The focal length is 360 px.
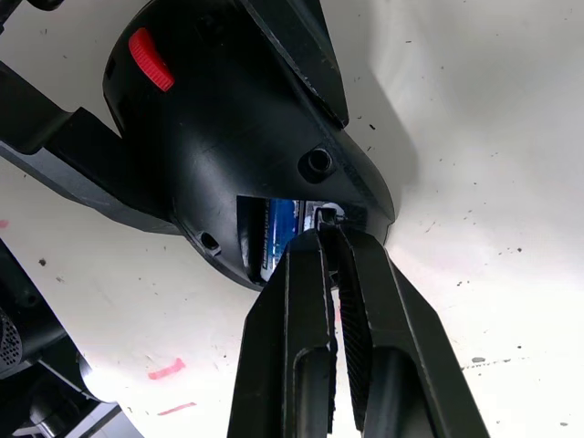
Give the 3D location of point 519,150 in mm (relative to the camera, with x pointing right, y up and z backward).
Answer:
(70, 20, -108)

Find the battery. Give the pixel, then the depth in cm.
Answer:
(278, 228), 10.7 cm

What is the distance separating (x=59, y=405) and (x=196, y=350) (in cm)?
39.6

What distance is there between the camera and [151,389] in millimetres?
174

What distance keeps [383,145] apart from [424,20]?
37 mm

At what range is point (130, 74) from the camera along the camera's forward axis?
0.335 feet

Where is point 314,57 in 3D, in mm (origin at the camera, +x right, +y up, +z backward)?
(6, 37, -86)

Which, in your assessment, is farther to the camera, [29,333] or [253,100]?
[29,333]

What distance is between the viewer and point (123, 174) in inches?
4.08

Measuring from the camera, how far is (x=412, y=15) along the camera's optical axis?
0.104m

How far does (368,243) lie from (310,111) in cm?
3.6

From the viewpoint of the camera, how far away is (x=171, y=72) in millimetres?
97

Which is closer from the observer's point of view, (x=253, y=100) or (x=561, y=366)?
(x=253, y=100)

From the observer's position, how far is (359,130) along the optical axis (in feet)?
0.378

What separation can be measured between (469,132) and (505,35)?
0.091 ft

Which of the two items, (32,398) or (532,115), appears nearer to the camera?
(532,115)

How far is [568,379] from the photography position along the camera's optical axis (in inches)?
4.98

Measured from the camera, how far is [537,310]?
122mm
